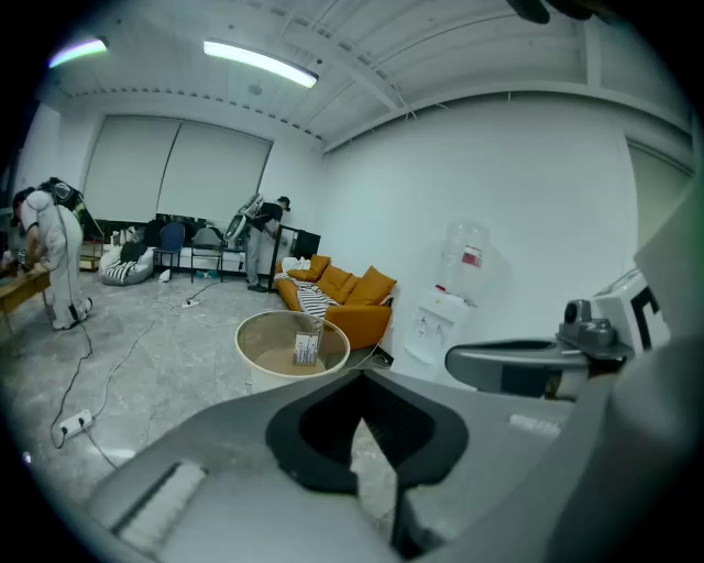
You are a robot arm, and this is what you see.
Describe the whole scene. This is a wide fisheye view of a white-walled room with a grey floor, strip lights and covered windows. Two people wearing gear on their backs are working, one bent over a wooden table at the left and one standing near the back. There is also seating along the back and right walls, a water dispenser, and power strips with cables on the floor.
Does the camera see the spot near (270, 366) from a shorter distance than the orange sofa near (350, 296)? Yes.
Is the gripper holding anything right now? No, the gripper doesn't appear to be holding anything.
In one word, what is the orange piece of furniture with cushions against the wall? Sofa
